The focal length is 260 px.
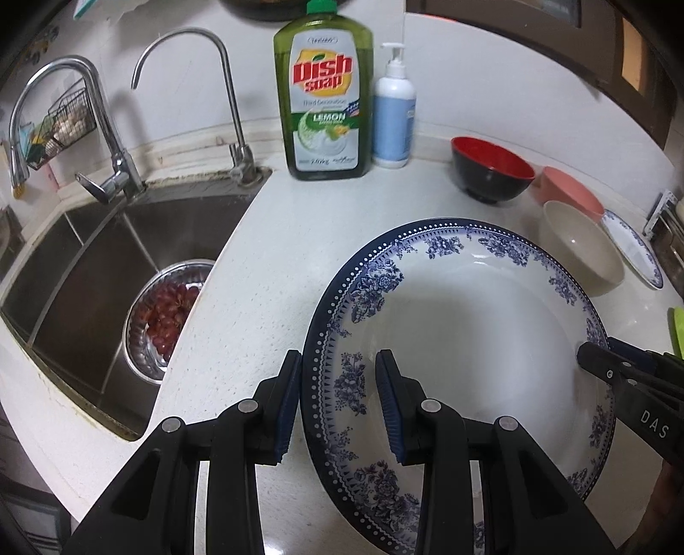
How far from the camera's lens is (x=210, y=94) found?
29.8 centimetres

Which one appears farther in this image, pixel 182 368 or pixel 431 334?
pixel 182 368

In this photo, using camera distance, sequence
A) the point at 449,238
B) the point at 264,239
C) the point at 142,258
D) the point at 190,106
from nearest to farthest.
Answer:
the point at 449,238, the point at 264,239, the point at 190,106, the point at 142,258

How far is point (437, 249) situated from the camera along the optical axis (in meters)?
0.151

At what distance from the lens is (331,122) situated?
0.240 m

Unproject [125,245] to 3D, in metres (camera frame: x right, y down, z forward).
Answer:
(-0.410, -0.085, 0.375)

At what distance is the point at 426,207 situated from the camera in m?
0.270

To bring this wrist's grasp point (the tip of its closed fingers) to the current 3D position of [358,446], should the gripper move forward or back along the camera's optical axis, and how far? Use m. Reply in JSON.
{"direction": "back", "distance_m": 0.038}

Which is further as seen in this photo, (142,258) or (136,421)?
(142,258)

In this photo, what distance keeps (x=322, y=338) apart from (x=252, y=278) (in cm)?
11.9

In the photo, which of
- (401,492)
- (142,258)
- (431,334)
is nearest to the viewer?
(401,492)

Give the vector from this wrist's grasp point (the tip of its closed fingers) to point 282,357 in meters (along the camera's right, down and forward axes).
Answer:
(-0.037, 0.010, 0.036)

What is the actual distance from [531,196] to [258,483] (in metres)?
0.470

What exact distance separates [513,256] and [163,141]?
1.853ft

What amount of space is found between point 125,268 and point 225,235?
0.239 m

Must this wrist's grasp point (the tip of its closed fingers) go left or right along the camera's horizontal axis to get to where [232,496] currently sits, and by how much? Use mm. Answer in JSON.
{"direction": "left", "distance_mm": 24}

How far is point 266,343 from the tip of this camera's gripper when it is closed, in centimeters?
6.5

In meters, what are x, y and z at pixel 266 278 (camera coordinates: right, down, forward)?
(-0.059, -0.008, 0.208)

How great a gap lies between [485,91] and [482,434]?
0.416 metres

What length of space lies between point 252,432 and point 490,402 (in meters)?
0.117

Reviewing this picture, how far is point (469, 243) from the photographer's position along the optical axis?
15.5cm

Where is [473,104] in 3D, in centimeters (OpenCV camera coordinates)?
(19.6, -27.0, 27.6)

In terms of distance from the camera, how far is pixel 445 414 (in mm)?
70

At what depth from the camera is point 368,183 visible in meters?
0.301

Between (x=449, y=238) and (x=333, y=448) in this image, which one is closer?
(x=333, y=448)

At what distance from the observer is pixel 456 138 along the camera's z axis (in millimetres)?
270

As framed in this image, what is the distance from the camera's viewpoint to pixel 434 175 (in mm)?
322
